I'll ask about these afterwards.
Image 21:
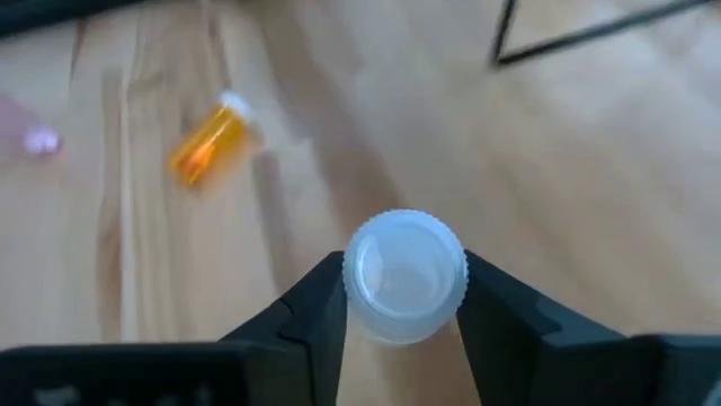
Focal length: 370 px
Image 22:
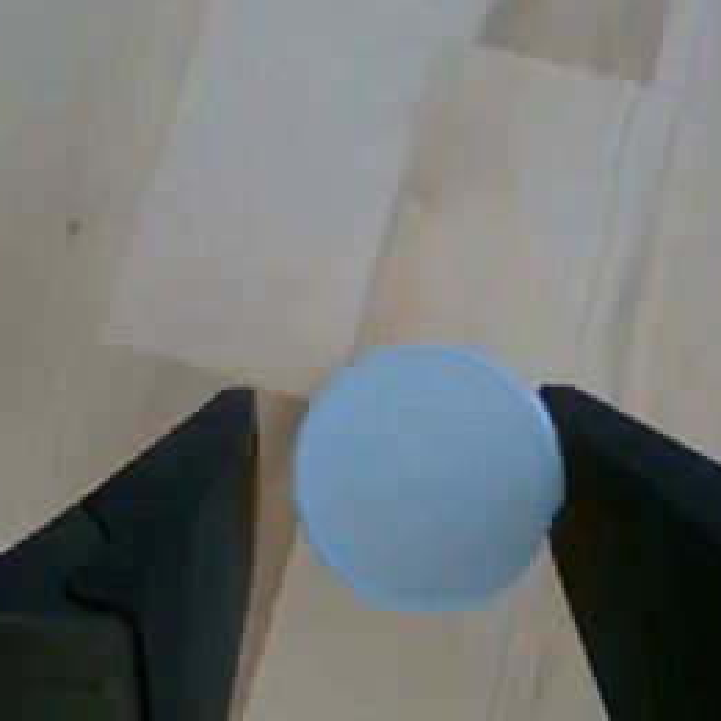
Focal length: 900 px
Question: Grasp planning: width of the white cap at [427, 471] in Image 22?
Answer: 1.1 in

